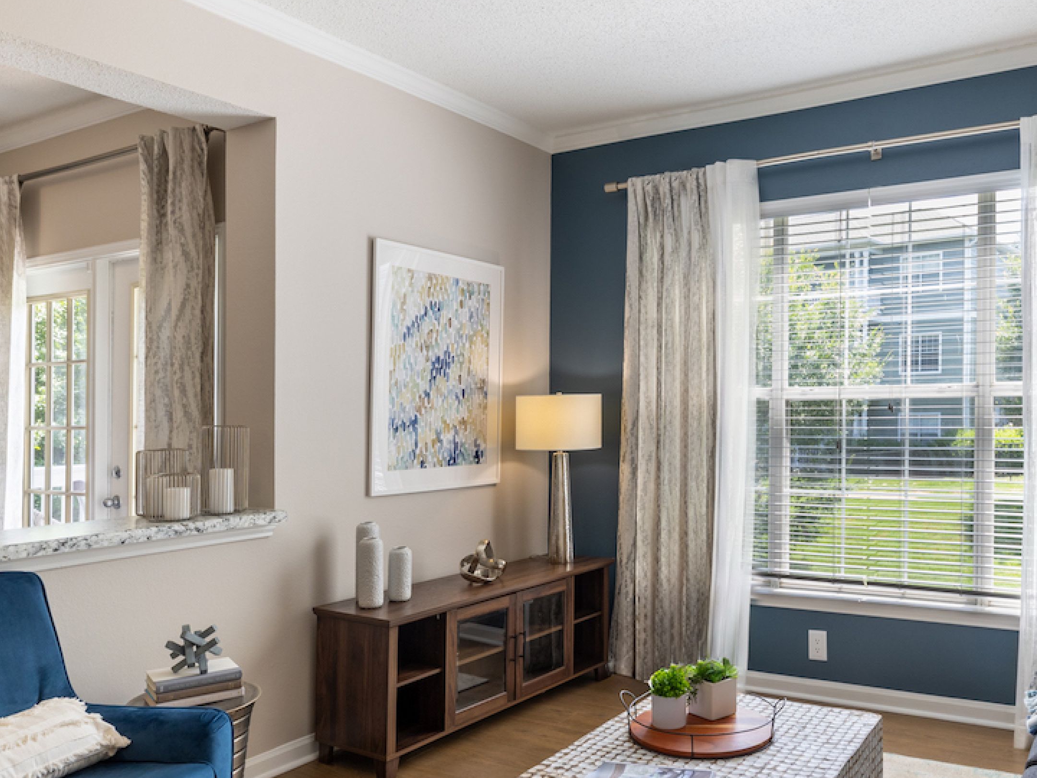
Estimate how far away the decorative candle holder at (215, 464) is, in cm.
338.3
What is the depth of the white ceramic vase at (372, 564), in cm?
345.9
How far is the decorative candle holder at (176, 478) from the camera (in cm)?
324.6
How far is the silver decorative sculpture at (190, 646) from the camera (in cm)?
278.1
